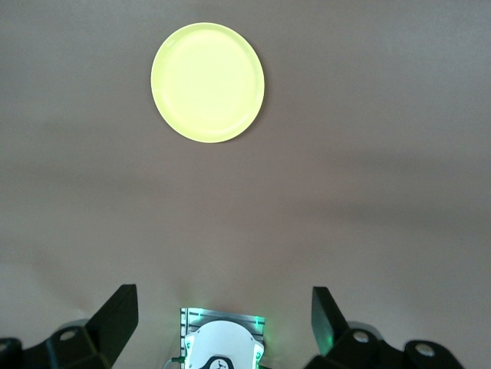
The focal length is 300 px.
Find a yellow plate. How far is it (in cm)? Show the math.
Location: (207, 78)
Endpoints: (207, 23), (207, 141)
Apparent size = 141 - 23 = 118 px
Actual size ≈ 18.5 cm
Depth = focal length * actual size / apparent size = 300 * 18.5 / 118 = 47.0 cm
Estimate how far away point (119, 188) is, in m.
0.576
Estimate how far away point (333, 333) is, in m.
0.114
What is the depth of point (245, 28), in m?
0.461
